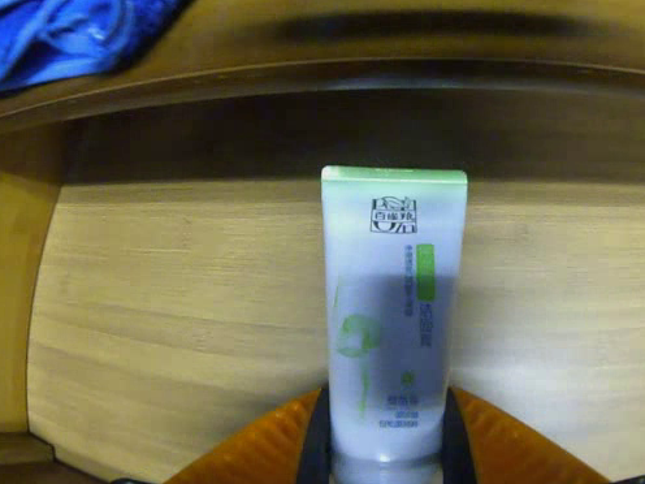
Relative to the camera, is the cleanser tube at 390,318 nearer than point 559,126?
yes

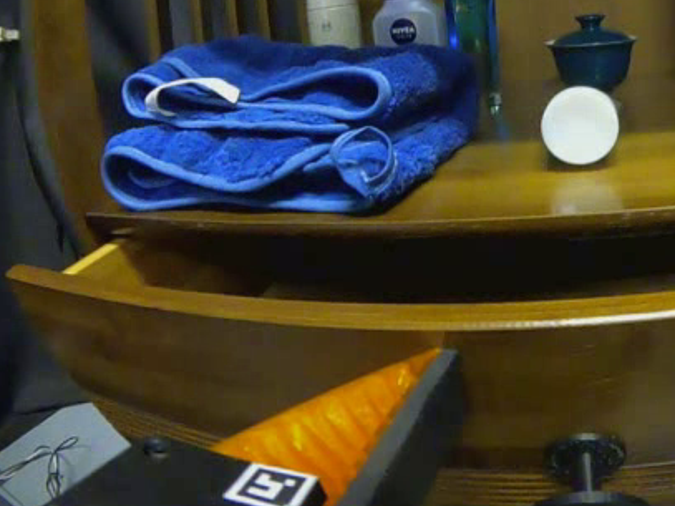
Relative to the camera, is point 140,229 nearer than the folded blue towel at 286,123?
no

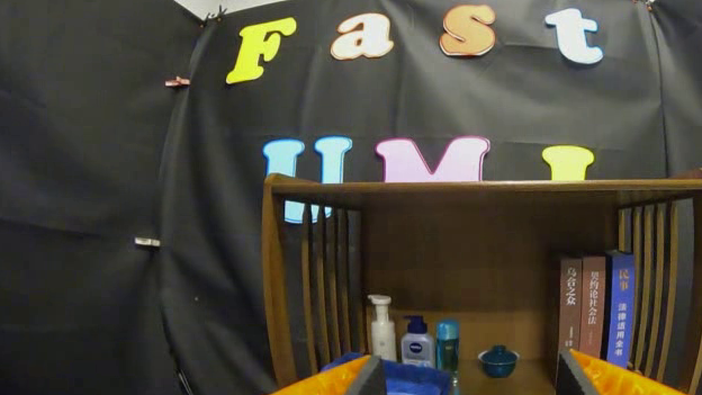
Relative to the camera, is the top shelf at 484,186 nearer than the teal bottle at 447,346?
yes

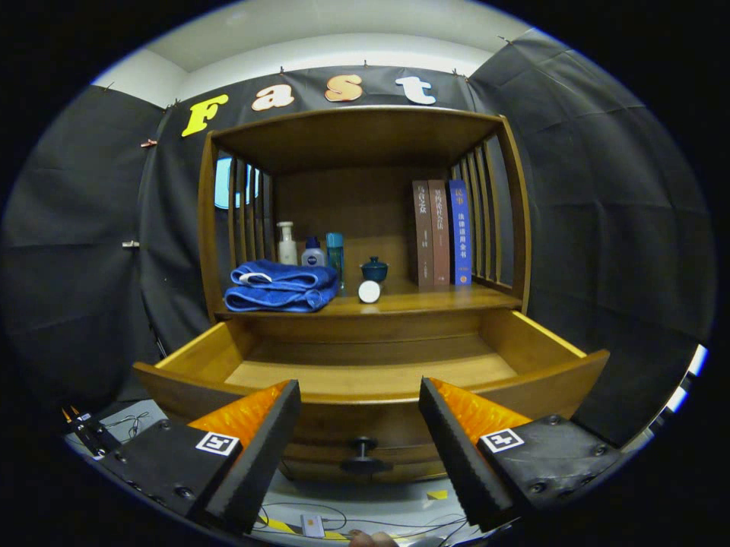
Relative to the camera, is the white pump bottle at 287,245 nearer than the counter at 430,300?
no

